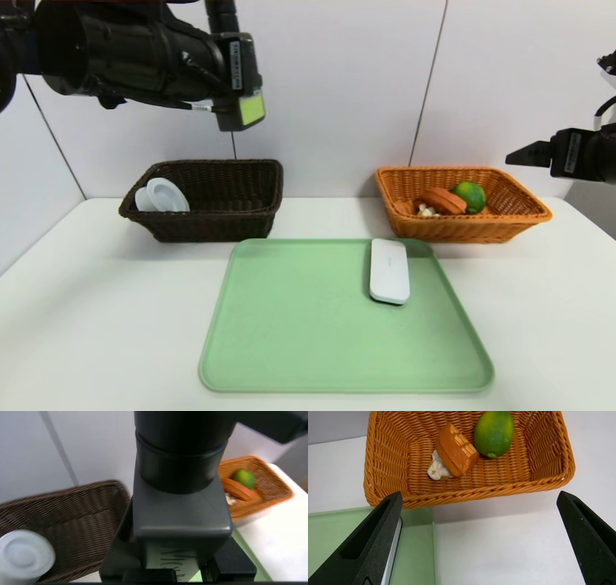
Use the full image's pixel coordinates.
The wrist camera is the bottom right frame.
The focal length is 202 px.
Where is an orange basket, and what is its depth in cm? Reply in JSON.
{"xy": [478, 491], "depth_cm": 26.7}
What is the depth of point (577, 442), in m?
0.37
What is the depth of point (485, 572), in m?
0.32
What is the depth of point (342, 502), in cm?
38.8
